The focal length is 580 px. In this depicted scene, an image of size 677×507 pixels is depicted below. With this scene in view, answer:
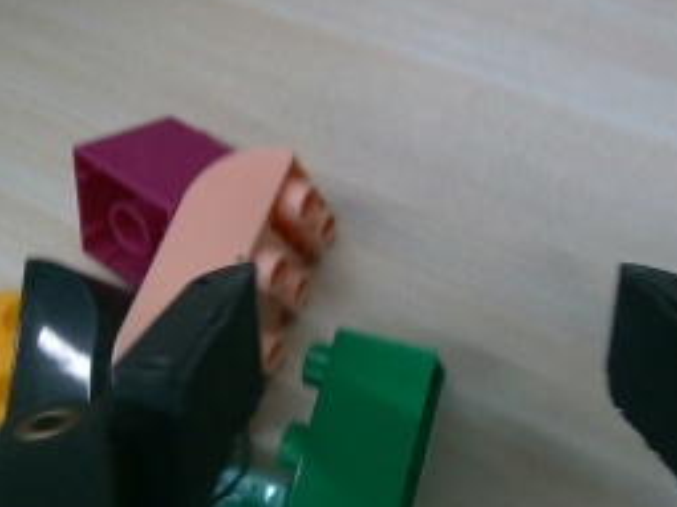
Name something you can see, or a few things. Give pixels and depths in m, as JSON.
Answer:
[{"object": "magenta brick", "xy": [136, 195], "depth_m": 0.137}, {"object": "green brick", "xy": [370, 449], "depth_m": 0.110}]

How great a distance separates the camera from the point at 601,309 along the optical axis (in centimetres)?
12.9

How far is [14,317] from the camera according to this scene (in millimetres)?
140

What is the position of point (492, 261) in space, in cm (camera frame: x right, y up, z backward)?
(3.8, -0.2, -13.8)

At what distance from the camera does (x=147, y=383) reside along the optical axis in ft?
0.217

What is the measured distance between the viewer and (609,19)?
0.148 meters

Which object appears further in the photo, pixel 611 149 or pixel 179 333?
pixel 611 149

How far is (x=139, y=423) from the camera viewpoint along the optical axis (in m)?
0.066

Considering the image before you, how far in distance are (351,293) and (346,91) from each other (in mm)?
57

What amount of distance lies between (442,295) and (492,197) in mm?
28

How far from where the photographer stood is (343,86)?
0.161 meters

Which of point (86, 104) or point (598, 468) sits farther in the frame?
point (86, 104)

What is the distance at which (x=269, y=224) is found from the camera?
0.400ft

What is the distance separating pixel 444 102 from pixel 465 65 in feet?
0.041

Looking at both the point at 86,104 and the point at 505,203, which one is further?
the point at 86,104

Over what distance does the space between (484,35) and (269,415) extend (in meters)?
0.115

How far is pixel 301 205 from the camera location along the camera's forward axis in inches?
4.84

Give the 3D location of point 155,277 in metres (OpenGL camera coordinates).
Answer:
(-0.037, -0.005, -0.121)
